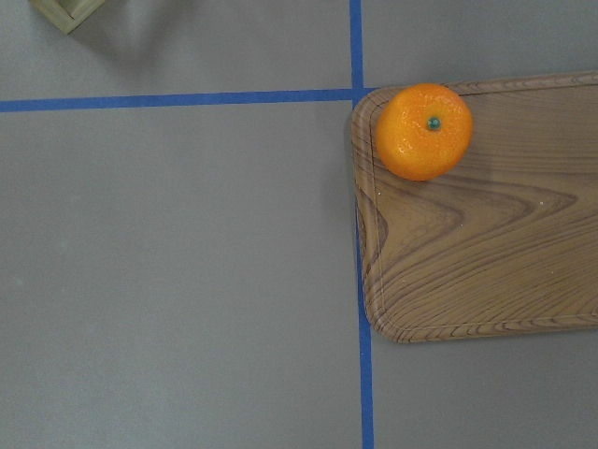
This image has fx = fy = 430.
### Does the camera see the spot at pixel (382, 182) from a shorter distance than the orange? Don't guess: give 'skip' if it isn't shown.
No.

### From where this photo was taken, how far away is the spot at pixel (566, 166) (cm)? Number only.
36.5

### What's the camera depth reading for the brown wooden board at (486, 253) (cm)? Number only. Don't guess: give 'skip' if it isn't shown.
36.6

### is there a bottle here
No.

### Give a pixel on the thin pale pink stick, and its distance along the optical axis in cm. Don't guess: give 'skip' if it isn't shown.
skip

